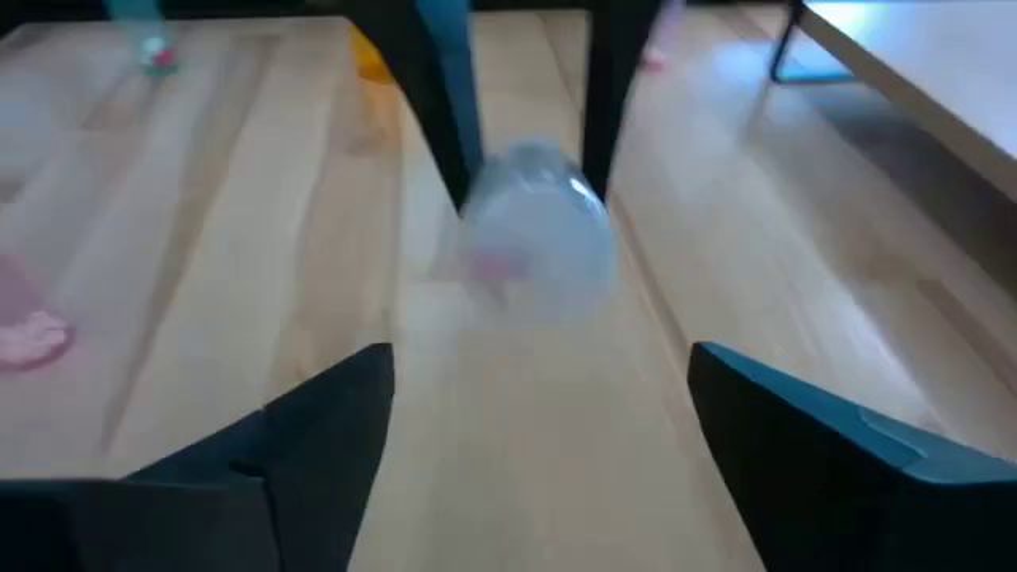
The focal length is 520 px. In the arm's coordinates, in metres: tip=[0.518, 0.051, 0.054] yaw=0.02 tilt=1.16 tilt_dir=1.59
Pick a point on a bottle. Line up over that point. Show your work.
Bottle: pixel (539, 232)
Where the gripper would land: (540, 493)
Offset right in the image ≈ -0.003 m
Offset up in the image ≈ 0.017 m
Image right, in the arm's axes = (cos(yaw), sin(yaw)) = (cos(0.02), sin(0.02)) = (1.000, 0.020)
Image up, in the arm's axes = (-sin(yaw), cos(yaw)) = (-0.020, 1.000)
Move = offset right * image right + offset up * image up = -0.003 * (1.000, 0.020) + 0.017 * (-0.020, 1.000) = (-0.003, 0.017) m
Target = tip + move = (0.518, 0.051) + (-0.003, 0.017) = (0.515, 0.068) m
Distance to move = sqrt((-0.003)^2 + 0.017^2) = 0.017 m
Already lined up (within 0.02 m)? 0.017 < 0.02, so yes
